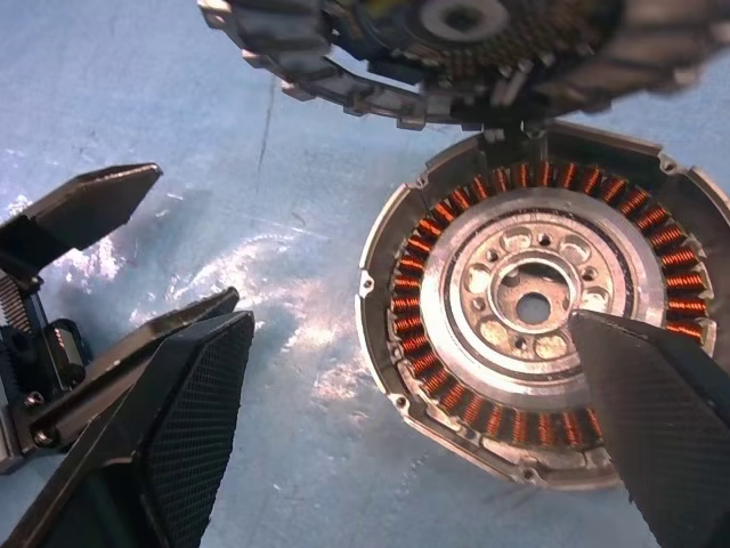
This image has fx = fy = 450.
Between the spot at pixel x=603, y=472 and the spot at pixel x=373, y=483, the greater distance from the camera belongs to the spot at pixel x=373, y=483.
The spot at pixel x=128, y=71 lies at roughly 0.28 meters from the camera.
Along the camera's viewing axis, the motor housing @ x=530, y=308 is 0.13 meters out.
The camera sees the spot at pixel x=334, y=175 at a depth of 0.20 meters.
